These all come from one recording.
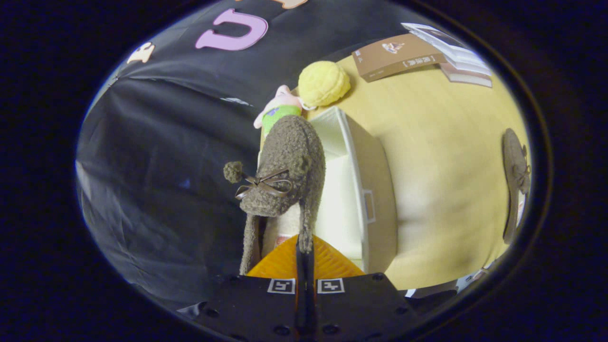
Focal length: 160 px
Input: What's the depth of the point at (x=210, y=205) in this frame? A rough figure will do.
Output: 62 cm
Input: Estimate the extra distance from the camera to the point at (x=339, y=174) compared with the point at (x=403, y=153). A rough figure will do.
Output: 9 cm
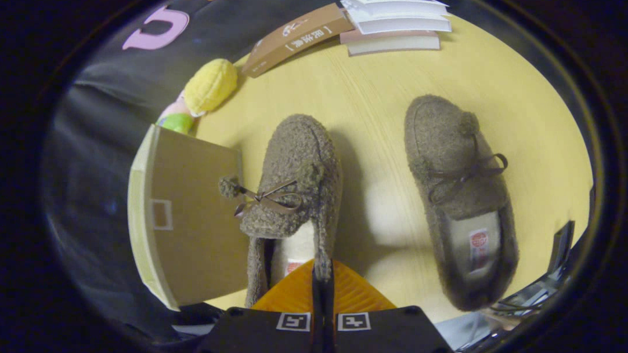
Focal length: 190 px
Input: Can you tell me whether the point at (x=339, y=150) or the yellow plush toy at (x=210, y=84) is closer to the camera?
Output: the point at (x=339, y=150)
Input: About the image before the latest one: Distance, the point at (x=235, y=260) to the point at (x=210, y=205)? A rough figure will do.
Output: 33 cm
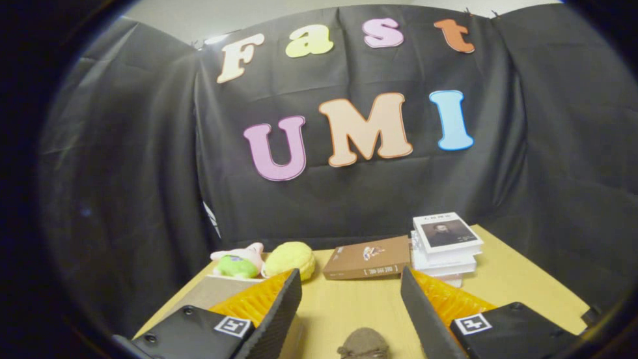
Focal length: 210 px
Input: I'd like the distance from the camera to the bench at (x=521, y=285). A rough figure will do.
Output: 29 cm
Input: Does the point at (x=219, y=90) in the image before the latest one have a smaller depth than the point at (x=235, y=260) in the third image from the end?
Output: yes
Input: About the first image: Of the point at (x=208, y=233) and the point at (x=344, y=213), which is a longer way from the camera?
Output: the point at (x=208, y=233)
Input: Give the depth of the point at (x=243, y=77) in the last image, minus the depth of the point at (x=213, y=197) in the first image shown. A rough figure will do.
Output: 38 cm
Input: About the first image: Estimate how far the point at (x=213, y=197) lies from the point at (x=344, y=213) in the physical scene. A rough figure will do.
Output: 63 cm
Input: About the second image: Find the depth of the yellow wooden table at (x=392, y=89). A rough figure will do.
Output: 24 cm
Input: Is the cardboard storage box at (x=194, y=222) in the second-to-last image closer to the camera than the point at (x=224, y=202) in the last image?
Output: yes
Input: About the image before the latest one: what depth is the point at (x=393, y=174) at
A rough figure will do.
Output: 20 cm
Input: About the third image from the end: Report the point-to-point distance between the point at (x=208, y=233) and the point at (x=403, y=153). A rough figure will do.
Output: 79 cm
